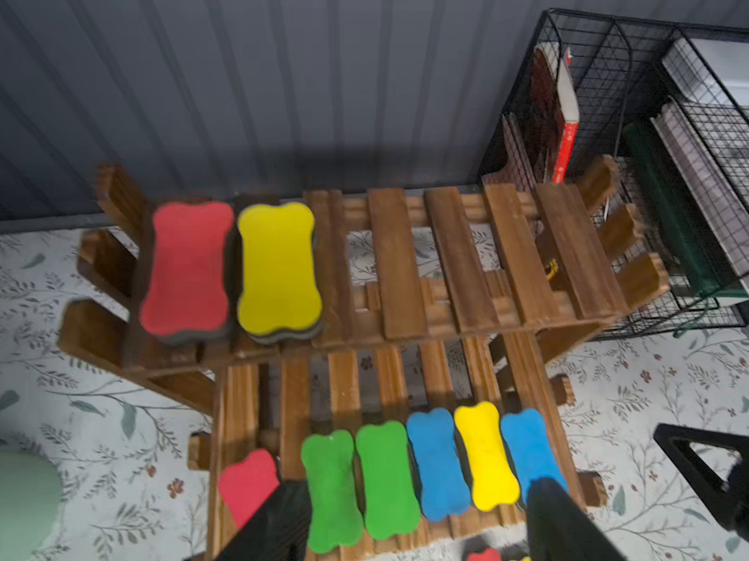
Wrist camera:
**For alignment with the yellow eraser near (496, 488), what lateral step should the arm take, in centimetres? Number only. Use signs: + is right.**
6.3

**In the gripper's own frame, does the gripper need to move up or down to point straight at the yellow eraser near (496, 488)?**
down

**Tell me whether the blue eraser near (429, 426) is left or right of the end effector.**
right

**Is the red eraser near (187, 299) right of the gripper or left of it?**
left

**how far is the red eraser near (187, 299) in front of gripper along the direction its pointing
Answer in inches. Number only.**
3.5

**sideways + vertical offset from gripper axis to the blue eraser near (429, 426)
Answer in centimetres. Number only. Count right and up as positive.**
[1.3, -12.5]

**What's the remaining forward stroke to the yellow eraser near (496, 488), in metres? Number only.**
0.116

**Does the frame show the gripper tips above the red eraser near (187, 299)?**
no

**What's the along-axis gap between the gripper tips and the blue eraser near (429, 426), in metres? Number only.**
0.144

